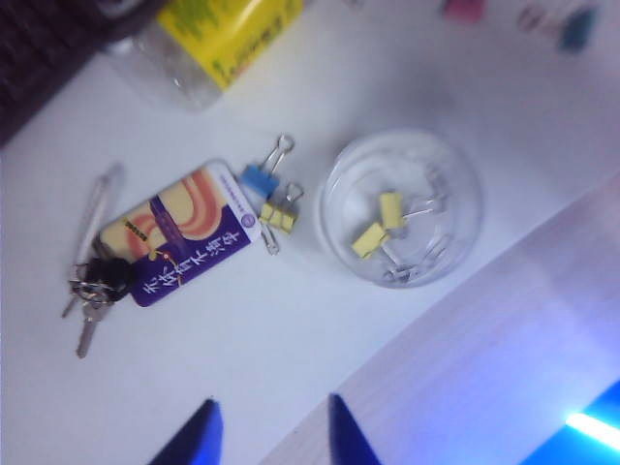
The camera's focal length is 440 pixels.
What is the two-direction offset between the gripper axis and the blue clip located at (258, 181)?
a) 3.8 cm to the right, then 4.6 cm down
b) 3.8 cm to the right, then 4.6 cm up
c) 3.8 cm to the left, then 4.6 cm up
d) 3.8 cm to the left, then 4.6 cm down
d)
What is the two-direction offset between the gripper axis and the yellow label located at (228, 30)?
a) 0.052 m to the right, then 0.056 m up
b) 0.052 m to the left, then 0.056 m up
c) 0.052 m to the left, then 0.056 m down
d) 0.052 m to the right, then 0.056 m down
b)
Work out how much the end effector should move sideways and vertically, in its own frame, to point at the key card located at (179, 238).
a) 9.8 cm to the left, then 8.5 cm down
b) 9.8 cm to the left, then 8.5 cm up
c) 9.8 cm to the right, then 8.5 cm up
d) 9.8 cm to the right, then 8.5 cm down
a)
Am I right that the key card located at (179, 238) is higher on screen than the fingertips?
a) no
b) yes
b)
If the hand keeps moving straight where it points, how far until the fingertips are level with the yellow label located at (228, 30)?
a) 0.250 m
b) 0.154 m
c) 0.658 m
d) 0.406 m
a)
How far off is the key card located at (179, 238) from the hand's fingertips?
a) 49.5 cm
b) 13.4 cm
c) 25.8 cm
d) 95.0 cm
c)
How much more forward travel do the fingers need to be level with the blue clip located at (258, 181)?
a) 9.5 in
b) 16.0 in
a)
